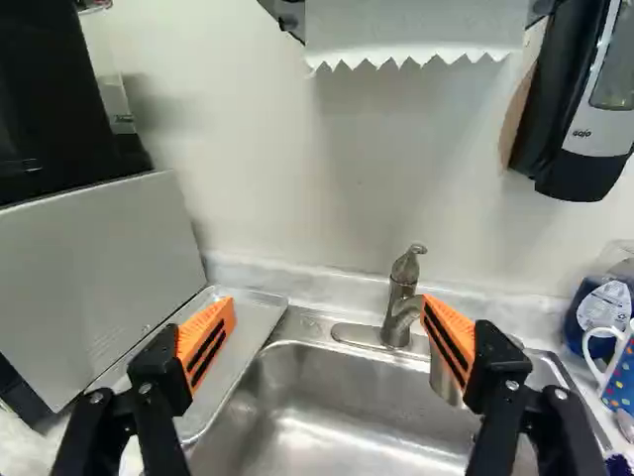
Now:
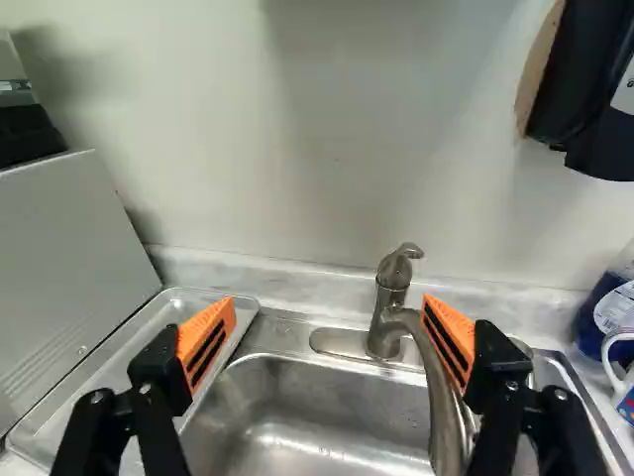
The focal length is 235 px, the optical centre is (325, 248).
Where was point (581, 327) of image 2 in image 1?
[568, 330]
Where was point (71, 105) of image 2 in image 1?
[153, 134]
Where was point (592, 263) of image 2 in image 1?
[573, 271]
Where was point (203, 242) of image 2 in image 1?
[243, 247]
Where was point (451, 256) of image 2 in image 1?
[453, 264]
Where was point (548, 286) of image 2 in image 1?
[538, 292]
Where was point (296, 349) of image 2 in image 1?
[319, 338]
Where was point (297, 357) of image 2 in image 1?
[320, 344]
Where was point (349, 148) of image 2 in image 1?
[370, 174]
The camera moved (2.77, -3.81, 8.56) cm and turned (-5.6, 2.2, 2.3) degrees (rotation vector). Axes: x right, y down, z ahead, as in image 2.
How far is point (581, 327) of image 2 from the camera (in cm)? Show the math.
Same point in image 1: (568, 330)
Lens distortion: too large to triangulate
Depth ≈ 36.3 cm
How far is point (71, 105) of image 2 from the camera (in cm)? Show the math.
Same point in image 1: (153, 134)
Lens distortion: too large to triangulate
Depth ≈ 39.0 cm
